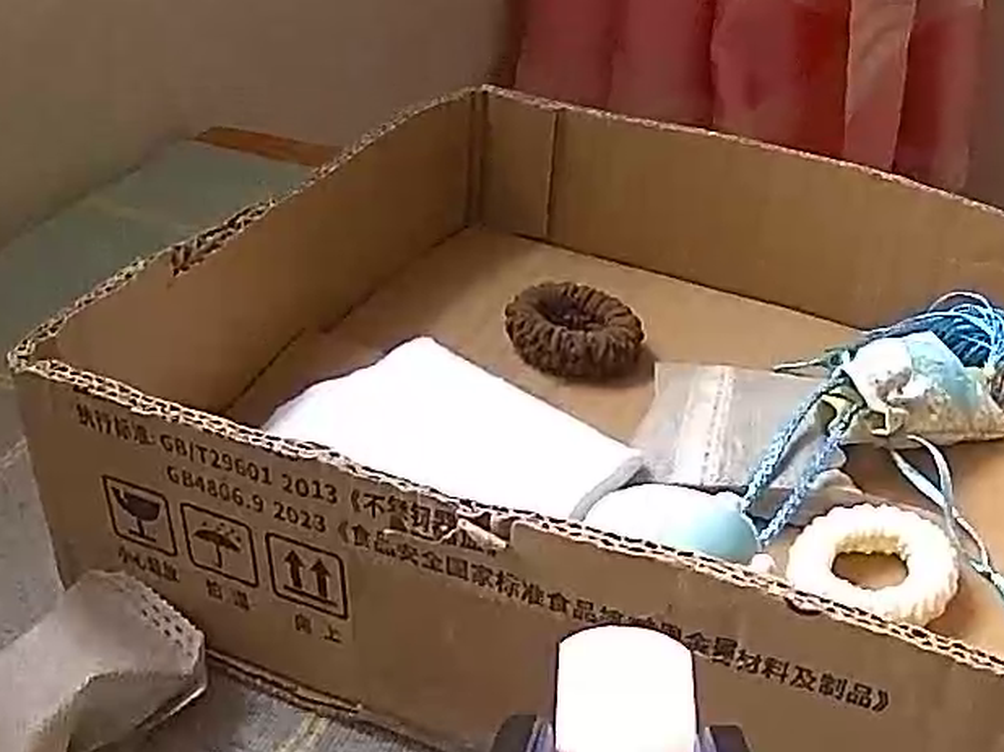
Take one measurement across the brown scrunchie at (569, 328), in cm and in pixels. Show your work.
True size ≈ 4.4 cm
Opposite edges: (508, 327), (642, 335)
Size in the image = √((642 − 508)² + (335 − 327)²) = 134 px
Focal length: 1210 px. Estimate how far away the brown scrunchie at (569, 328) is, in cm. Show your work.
Distance = focal length × true size ÷ size in the image = 1210 × 4.4 ÷ 134 = 39.7 cm
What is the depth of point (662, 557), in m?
0.223
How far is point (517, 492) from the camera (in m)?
0.318
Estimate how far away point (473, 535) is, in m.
0.232
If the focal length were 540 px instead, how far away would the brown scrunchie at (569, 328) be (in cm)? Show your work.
Distance = focal length × true size ÷ size in the image = 540 × 4.4 ÷ 134 = 17.7 cm
